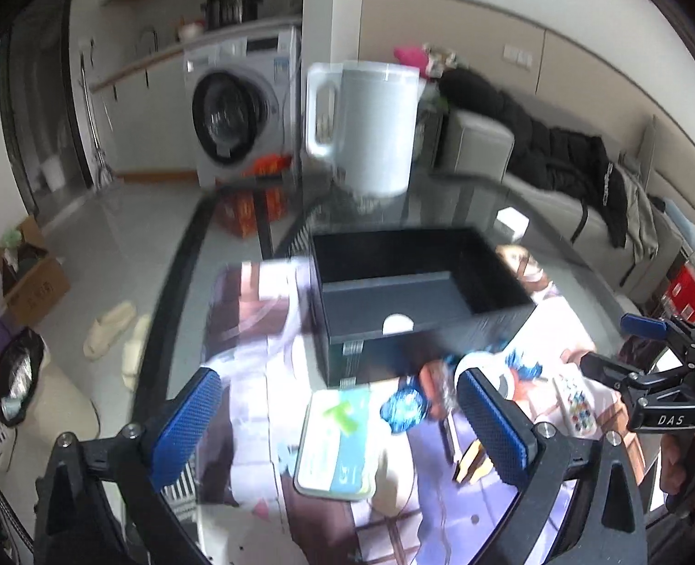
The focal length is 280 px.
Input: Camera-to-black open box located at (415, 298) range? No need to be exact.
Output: 282 mm
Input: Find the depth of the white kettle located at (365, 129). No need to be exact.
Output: 380 mm
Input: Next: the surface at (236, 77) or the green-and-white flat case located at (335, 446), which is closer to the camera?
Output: the green-and-white flat case located at (335, 446)
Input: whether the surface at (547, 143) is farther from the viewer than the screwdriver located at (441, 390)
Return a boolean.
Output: true
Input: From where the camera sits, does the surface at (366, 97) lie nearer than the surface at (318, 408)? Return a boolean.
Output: false
